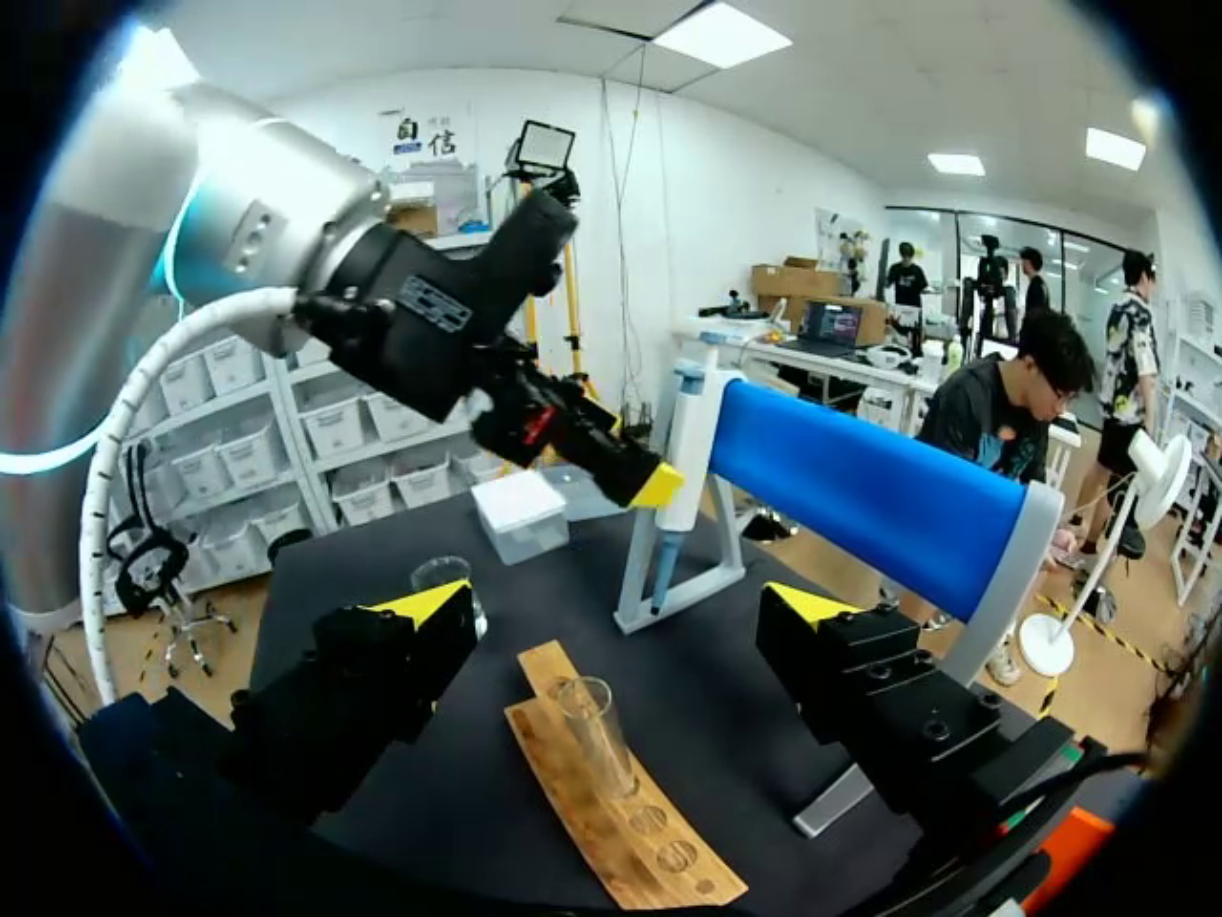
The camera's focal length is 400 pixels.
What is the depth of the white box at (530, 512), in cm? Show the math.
Real size ≈ 11.6 cm
Opposite edges: (483, 528), (565, 501)
Size in the image = √((565 − 483)² + (528 − 501)²) = 86 px
Depth = focal length × real size ÷ size in the image = 400 × 11.6 ÷ 86 = 54.0 cm
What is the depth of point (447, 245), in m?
1.461
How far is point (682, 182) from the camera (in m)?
2.486
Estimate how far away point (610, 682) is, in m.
0.337
